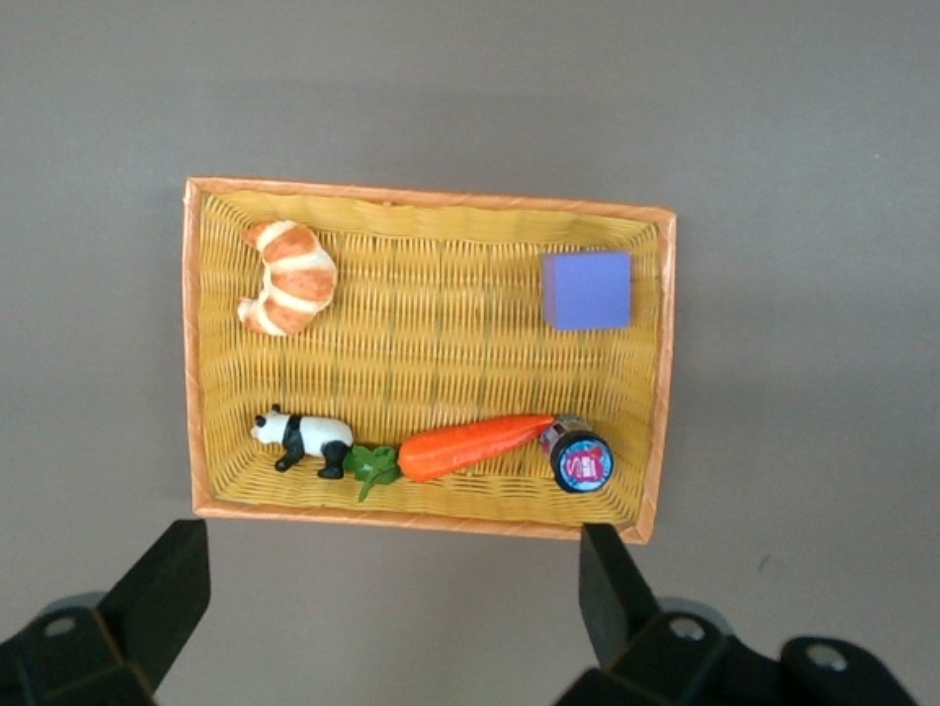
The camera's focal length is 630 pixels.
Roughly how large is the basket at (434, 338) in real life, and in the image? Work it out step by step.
True size: about 39.5 cm
Edge pixels: (187, 345), (668, 375)
Apparent size = sqrt((668 - 187)^2 + (375 - 345)^2) = 482 px
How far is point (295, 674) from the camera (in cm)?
62.6
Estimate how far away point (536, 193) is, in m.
0.564
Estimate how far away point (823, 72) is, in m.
0.550
